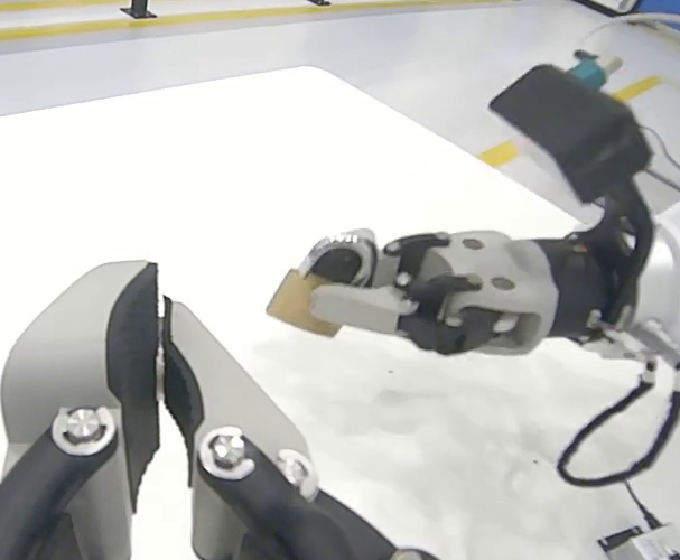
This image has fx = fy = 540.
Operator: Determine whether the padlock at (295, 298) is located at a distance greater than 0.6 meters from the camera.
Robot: no
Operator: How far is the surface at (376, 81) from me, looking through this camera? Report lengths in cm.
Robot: It's roughly 273.8 centimeters from the lens.
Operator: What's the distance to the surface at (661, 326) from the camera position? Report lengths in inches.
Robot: Roughly 12.9 inches from the viewpoint.
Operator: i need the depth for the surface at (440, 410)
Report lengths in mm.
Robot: Depth: 413 millimeters.
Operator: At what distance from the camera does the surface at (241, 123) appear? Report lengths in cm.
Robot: Approximately 63.3 centimeters.
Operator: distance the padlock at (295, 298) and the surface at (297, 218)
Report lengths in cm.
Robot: 21.0 centimeters or so.
